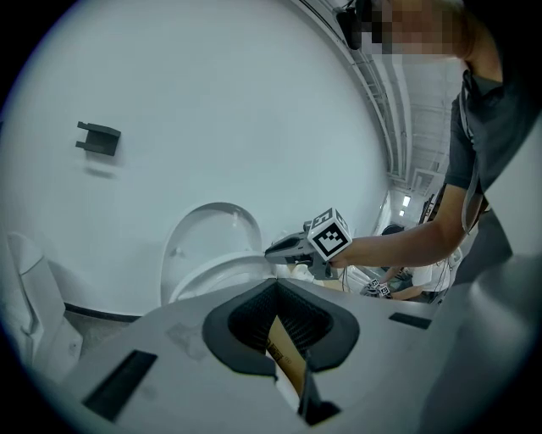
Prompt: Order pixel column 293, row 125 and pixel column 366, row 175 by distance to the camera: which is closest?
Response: pixel column 293, row 125

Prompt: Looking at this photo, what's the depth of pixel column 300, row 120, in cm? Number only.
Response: 67.8

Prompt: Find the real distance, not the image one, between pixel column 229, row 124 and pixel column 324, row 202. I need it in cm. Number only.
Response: 91.6

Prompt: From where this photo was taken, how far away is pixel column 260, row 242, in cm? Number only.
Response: 48.8

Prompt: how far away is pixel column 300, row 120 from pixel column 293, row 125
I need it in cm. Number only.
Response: 6.8

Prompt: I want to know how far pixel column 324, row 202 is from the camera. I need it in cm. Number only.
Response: 106.5

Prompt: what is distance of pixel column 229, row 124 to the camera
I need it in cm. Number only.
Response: 48.5

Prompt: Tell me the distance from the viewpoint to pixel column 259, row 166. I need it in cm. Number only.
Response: 64.1

